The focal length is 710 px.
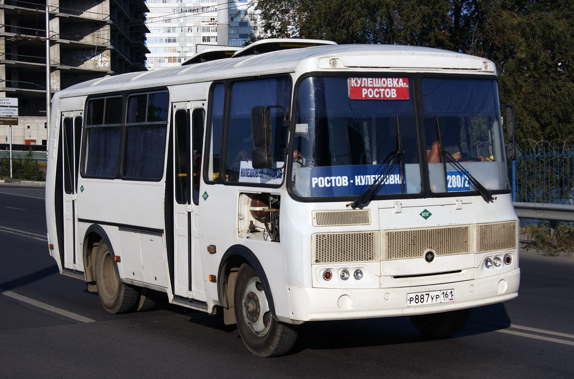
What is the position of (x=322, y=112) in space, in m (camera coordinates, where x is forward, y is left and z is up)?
(5.87, -0.29, 0.63)

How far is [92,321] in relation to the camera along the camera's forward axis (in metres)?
8.37

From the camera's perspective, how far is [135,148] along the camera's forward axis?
332 inches

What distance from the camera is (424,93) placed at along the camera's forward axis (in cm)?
626

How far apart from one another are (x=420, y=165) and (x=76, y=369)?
3456 millimetres

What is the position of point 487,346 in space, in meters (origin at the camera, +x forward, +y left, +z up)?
(6.67, -1.87, -1.46)

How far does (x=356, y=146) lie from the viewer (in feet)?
19.5

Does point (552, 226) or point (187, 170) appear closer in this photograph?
point (187, 170)

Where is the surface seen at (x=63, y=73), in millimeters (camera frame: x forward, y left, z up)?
(74312, 23257, 12074)

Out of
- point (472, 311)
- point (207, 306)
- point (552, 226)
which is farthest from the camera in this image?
point (552, 226)

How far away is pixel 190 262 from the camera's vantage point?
7375mm

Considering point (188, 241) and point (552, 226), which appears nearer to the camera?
point (188, 241)

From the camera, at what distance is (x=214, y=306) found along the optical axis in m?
7.03

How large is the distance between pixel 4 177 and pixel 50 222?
39.2 metres

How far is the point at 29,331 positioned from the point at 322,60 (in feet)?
14.6

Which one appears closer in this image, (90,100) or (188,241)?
(188,241)

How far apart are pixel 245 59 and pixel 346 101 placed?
60.2 inches

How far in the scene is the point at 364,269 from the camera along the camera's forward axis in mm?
5789

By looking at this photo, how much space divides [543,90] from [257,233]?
17414mm

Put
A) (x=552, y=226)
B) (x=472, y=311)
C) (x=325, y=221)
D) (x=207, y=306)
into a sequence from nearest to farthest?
(x=325, y=221) < (x=207, y=306) < (x=472, y=311) < (x=552, y=226)

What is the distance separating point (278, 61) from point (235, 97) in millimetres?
747

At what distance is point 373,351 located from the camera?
656 cm

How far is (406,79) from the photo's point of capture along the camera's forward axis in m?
6.20
